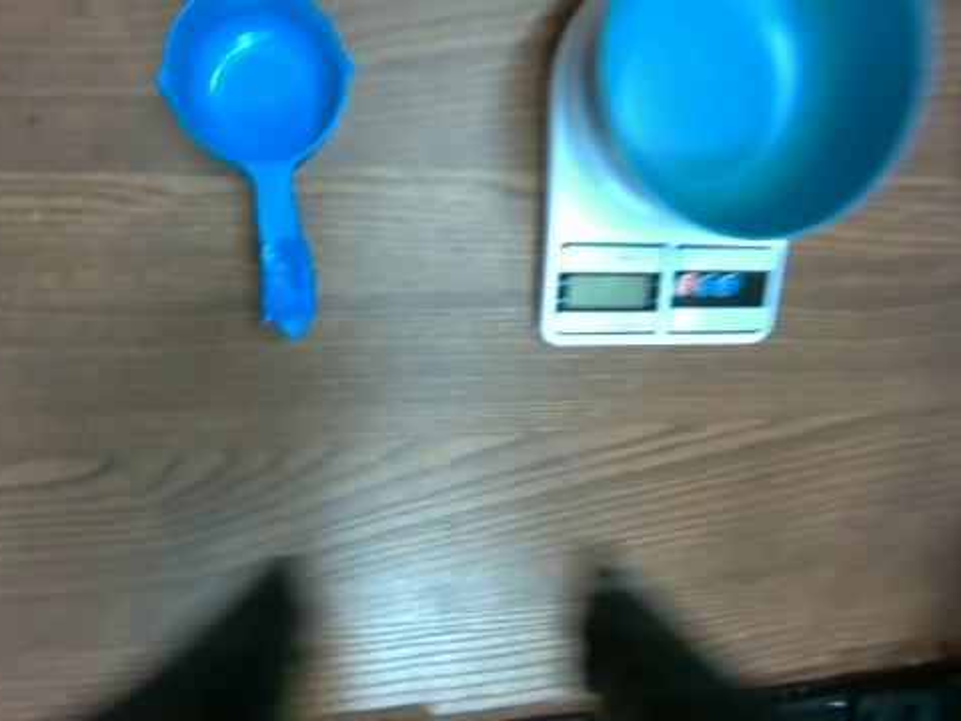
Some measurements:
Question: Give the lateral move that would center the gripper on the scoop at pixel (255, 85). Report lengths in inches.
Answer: Left 4.3 in

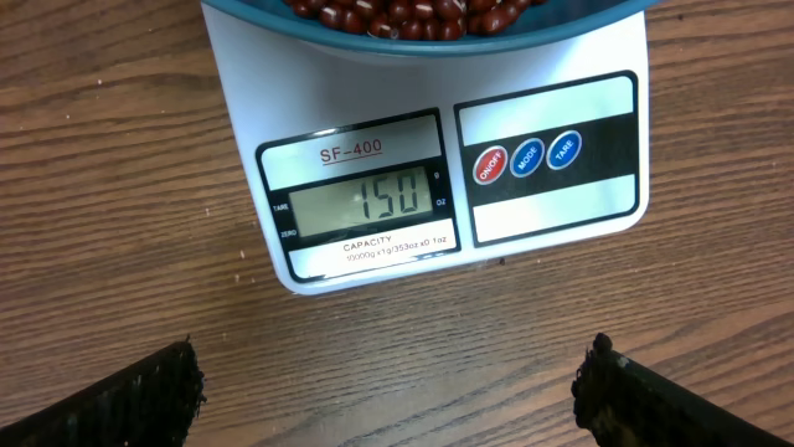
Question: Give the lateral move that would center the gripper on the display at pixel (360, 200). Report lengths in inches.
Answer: Left 0.5 in

